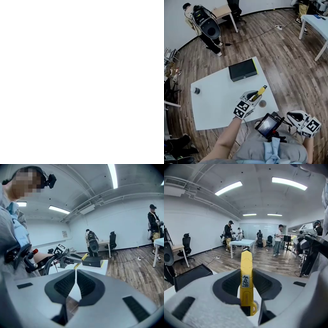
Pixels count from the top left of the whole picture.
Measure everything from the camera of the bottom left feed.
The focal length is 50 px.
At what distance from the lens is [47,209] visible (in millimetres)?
1926

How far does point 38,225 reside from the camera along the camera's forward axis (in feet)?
6.774

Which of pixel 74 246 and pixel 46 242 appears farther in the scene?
pixel 74 246

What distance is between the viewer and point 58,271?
61.4 cm

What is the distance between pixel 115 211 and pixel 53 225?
406.3cm

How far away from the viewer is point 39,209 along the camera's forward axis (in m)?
1.578

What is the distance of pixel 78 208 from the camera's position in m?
2.372

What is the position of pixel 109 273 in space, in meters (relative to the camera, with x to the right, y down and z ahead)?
(0.829, 0.777, 1.228)

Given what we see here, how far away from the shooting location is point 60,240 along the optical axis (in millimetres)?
3266

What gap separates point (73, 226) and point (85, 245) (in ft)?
6.310

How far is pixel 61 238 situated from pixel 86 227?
6.567 feet

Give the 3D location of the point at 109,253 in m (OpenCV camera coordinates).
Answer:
(1.280, 0.325, 2.082)

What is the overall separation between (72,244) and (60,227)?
5.984ft

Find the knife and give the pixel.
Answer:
(84, 256)

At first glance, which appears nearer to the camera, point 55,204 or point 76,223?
point 55,204

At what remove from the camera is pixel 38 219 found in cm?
206.2

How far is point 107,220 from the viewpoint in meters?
2.605
